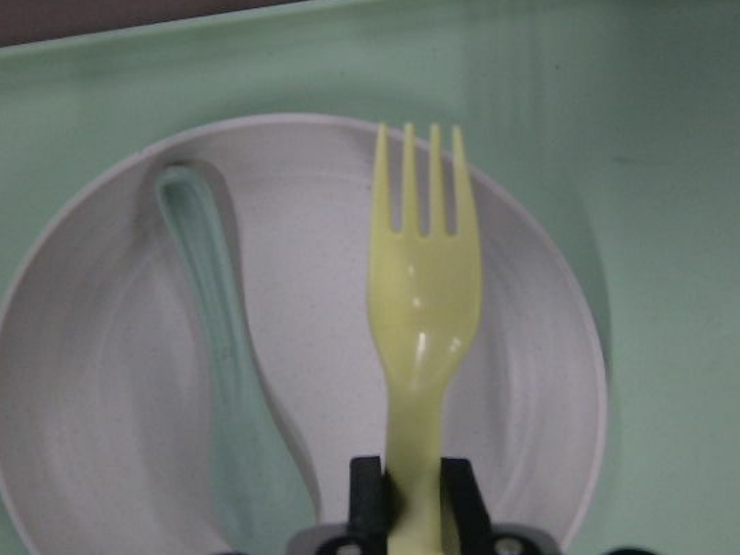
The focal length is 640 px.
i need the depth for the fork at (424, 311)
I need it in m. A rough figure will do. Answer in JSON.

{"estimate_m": 0.16}

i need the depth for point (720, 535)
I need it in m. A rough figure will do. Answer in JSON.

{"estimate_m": 0.24}

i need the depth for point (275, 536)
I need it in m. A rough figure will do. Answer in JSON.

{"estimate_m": 0.23}

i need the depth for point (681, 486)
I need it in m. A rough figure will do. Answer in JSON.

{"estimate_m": 0.24}

